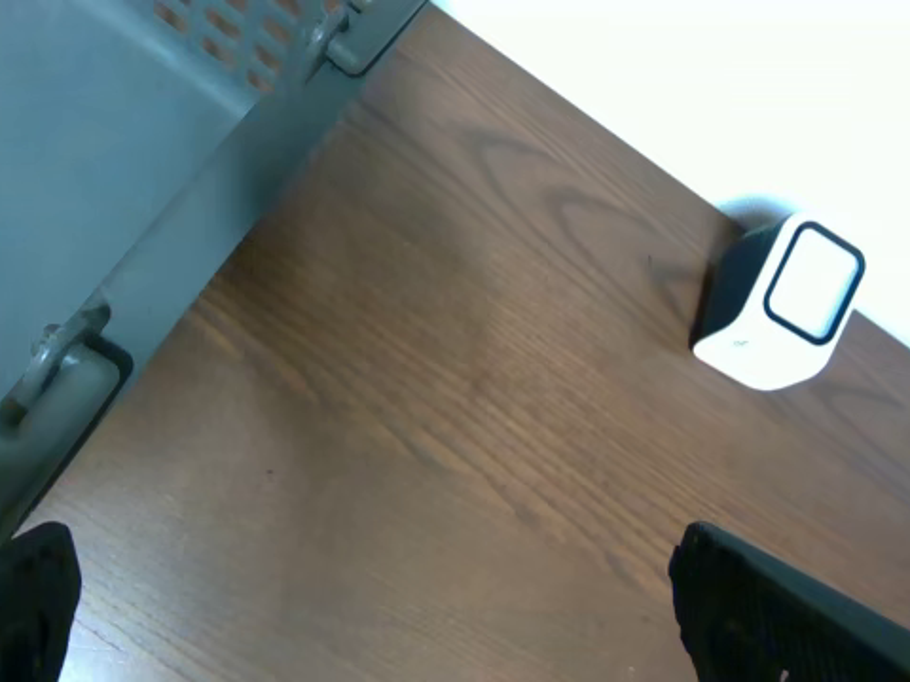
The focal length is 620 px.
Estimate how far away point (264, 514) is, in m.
0.386
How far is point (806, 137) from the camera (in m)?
0.463
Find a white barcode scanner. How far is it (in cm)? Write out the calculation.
Pixel: (789, 271)
Edge pixels: (742, 381), (815, 220)
Size in pixels = sqrt((815 - 742)^2 + (381 - 220)^2) = 177 px
Physical size: about 13.7 cm
Depth = focal length * physical size / size in pixels = 620 * 13.7 / 177 = 48.0 cm
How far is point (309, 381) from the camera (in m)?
0.416
